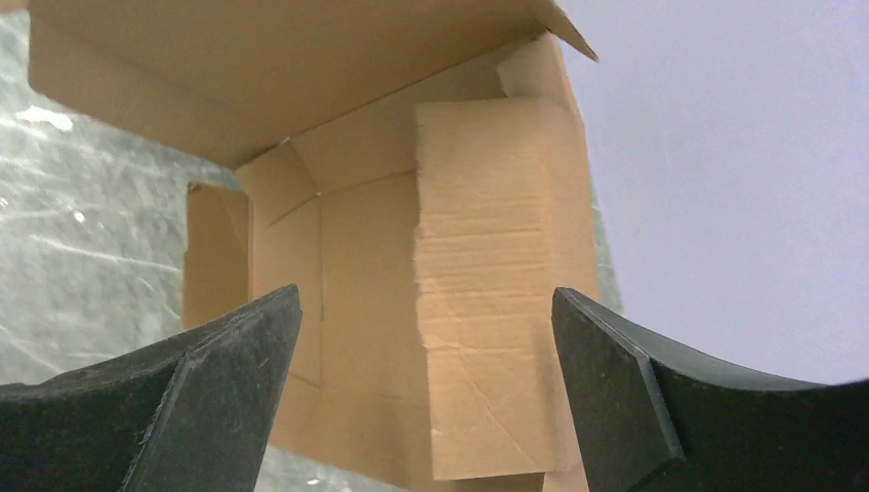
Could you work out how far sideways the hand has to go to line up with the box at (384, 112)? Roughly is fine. left: 37 mm
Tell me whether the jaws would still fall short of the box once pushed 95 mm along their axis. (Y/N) Y
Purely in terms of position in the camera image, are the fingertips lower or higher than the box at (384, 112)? lower
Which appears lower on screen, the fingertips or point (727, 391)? point (727, 391)
